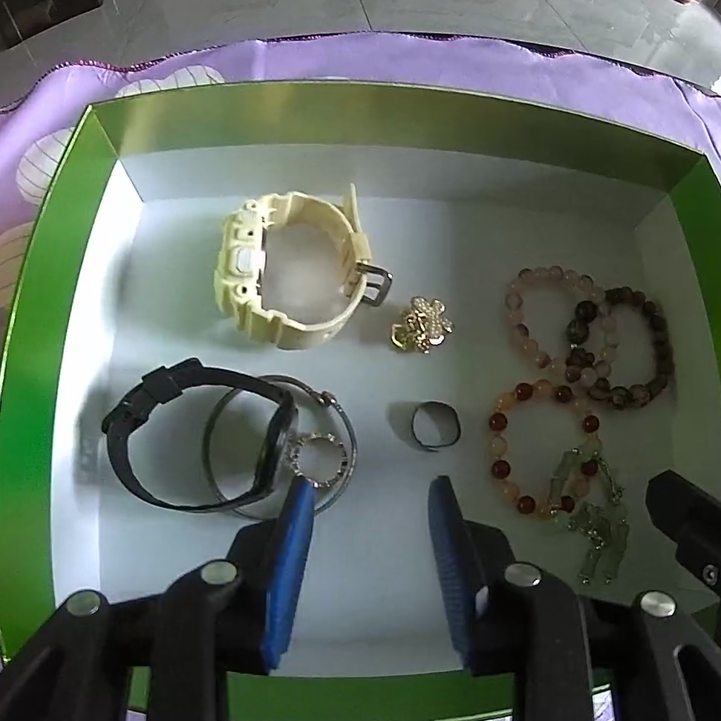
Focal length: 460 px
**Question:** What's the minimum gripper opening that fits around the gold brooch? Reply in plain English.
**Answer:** 0.8 inches or so.

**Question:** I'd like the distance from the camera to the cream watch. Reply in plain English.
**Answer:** 6.0 inches, roughly.

